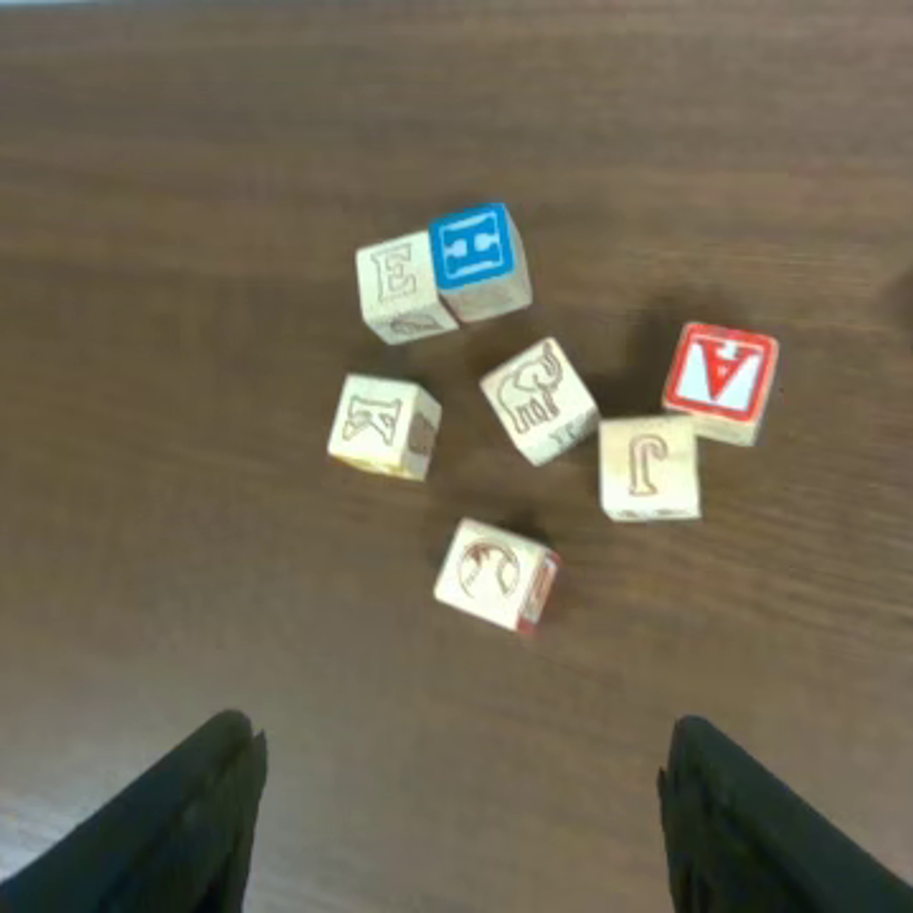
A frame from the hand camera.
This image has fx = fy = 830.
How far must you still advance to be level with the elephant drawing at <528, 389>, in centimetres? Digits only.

19.6

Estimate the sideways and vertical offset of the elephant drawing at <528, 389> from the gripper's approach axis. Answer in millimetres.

right 23; down 27

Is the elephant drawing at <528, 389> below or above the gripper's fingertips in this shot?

above

